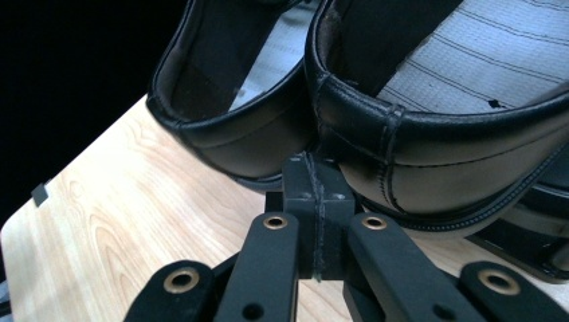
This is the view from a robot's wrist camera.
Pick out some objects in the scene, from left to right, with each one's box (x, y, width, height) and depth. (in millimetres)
1. black plastic part: [31, 184, 17, 23]; 447 mm
2. black plastic part: [125, 260, 90, 62]; 61 mm
3. black plastic part: [215, 213, 84, 109]; 65 mm
4. black plastic part: [283, 153, 74, 127]; 104 mm
5. black plastic part: [348, 213, 135, 108]; 63 mm
6. black plastic part: [460, 262, 109, 60]; 64 mm
7. black plastic part: [468, 220, 101, 63]; 188 mm

